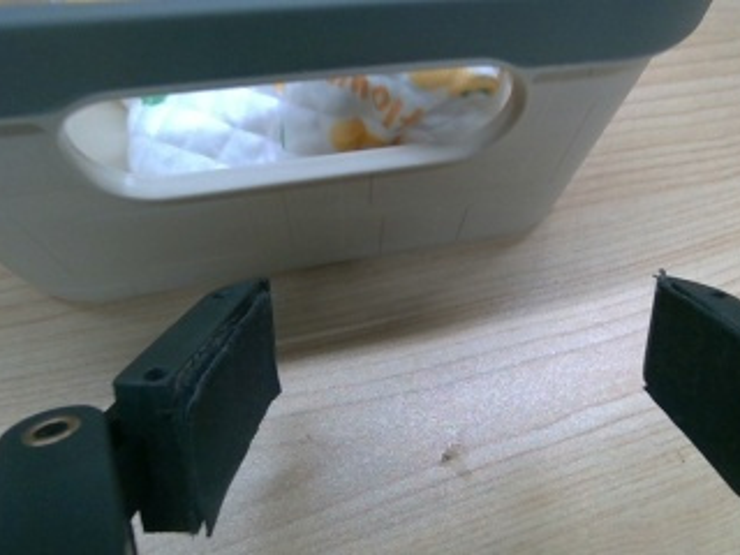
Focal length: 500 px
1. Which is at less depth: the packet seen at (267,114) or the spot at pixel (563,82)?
The spot at pixel (563,82) is closest.
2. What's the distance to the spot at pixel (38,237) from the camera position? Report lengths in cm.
Somewhere near 11.5 centimetres.
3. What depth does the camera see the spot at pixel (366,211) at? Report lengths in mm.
Maybe 129 millimetres.
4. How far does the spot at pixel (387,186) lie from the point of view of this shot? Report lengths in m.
The camera is 0.120 metres from the spot at pixel (387,186).
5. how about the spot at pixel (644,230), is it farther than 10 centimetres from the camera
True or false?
true
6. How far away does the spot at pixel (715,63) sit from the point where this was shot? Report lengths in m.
0.218 metres or so.
